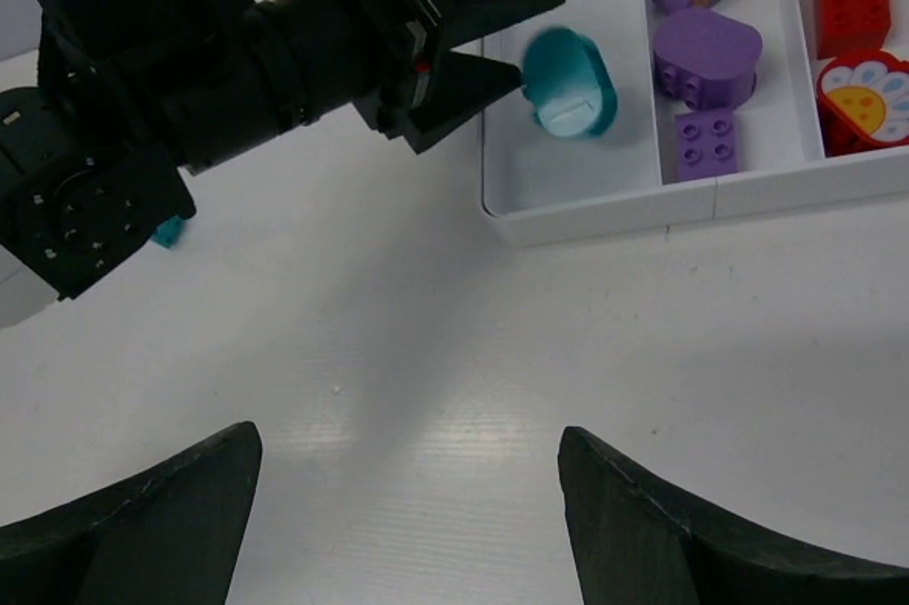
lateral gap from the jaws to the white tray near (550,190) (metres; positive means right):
0.084
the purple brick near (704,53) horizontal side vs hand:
right
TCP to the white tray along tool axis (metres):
0.265
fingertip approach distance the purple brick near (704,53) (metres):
0.284
